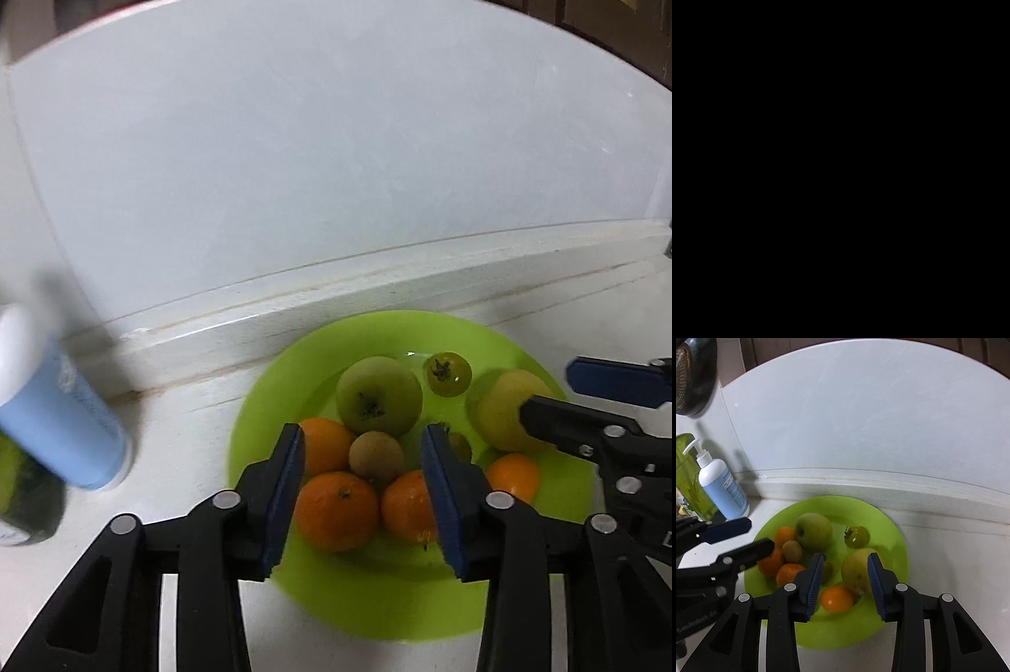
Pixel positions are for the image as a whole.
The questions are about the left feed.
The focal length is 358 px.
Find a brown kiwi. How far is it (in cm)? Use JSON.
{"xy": [376, 458], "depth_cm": 17.1}
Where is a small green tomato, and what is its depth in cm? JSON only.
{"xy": [448, 373], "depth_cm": 21.9}
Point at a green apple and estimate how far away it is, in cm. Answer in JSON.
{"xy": [379, 394], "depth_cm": 18.9}
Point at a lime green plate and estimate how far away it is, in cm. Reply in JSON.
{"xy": [367, 599], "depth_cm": 14.2}
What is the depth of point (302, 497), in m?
0.159
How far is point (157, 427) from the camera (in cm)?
22.0
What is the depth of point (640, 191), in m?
0.309
